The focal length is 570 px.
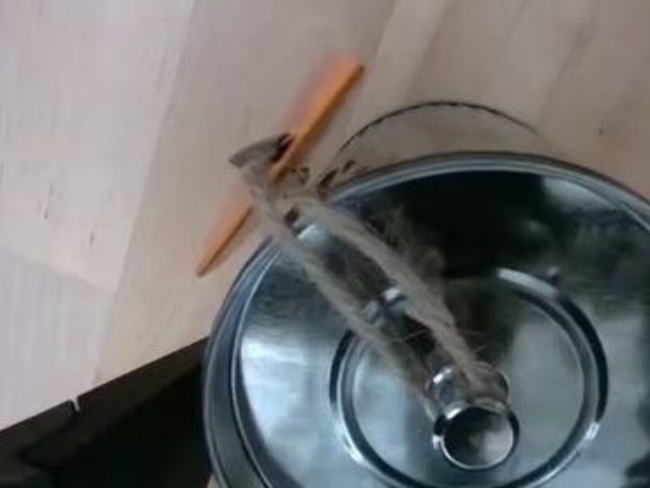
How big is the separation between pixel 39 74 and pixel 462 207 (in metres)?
0.134

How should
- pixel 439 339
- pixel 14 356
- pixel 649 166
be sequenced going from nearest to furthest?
1. pixel 439 339
2. pixel 649 166
3. pixel 14 356

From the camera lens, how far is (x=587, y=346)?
75 millimetres

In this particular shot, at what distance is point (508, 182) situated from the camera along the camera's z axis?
0.073 meters

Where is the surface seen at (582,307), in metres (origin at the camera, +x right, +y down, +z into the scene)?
(0.036, 0.009, 0.075)

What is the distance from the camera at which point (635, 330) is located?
7.4 centimetres

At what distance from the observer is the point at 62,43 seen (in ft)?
0.521

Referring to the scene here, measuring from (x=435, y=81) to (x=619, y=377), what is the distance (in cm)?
9.5

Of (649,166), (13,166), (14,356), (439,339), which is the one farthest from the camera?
(14,356)

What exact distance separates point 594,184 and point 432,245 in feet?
0.073

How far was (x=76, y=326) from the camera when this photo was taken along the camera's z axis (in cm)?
18.5

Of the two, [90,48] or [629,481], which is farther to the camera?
[90,48]

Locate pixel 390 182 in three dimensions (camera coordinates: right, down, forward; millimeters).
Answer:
(9, -8, 73)

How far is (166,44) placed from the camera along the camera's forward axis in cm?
15.5

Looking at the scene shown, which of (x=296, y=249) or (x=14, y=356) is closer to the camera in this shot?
(x=296, y=249)

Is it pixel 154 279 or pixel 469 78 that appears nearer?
pixel 469 78

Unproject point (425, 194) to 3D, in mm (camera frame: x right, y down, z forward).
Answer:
(13, -7, 75)

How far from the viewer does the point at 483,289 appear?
76 mm

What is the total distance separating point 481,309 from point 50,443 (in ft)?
0.179

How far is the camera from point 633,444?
7.6cm

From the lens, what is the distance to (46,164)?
170mm

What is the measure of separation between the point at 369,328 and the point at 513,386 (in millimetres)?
22
